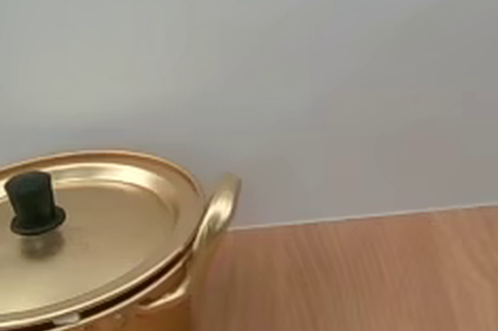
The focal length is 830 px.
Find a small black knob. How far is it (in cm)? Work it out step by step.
Position in the image: (39, 213)
Edges: (23, 175), (41, 231)
Size in the image = √((41 - 23)² + (231 - 175)²) = 59 px
True size ≈ 2.9 cm
Depth = focal length · true size / size in the image = 830 · 2.9 / 59 = 40.8 cm
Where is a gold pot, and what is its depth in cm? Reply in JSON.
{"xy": [49, 276], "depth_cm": 37.4}
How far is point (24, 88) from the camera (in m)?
0.49
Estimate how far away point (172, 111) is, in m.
0.50
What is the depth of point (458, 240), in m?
0.49
